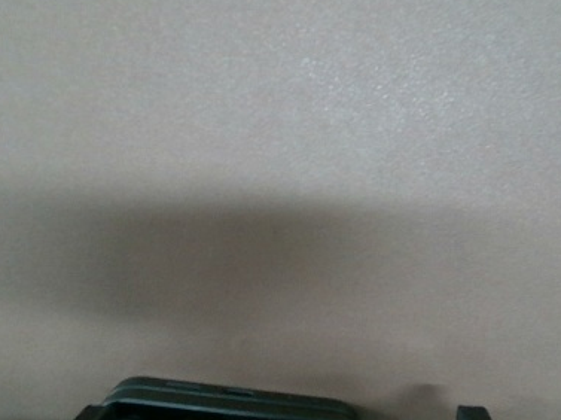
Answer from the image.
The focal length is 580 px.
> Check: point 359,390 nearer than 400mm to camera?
yes
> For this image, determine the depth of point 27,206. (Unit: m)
The depth is 0.159m.
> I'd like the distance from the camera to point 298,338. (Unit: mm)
Looks like 161mm.
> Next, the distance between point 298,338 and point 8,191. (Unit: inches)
Straight line: 3.4in.
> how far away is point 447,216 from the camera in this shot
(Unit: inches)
That's 6.1in.
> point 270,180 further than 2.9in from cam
yes
